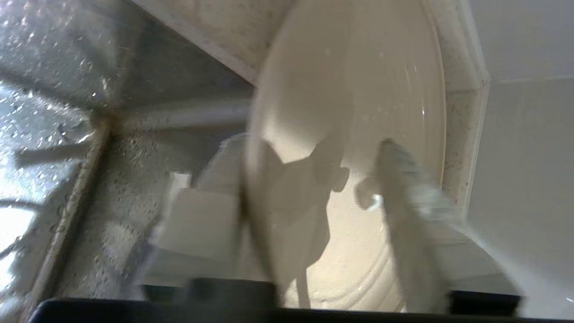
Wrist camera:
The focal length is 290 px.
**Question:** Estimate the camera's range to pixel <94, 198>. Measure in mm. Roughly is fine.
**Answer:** 272 millimetres

